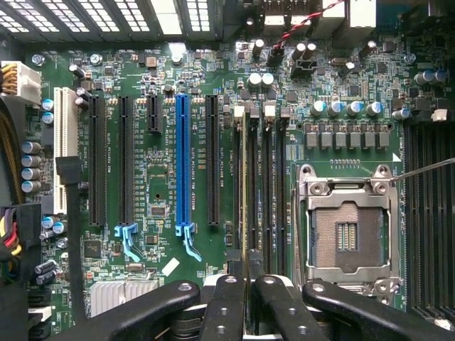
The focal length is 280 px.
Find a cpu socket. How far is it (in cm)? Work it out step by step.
Pixel: (350, 213)
Edges: (306, 236), (398, 231)
Apparent span = √((398 − 306)² + (236 − 231)²) = 92 px
Real span ≈ 6.9 cm
Distance from the camera = focal length × real span ÷ apparent span = 280 × 6.9 ÷ 92 = 21.0 cm
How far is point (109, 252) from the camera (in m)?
0.203
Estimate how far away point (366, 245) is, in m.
0.202
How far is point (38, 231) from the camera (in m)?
0.196
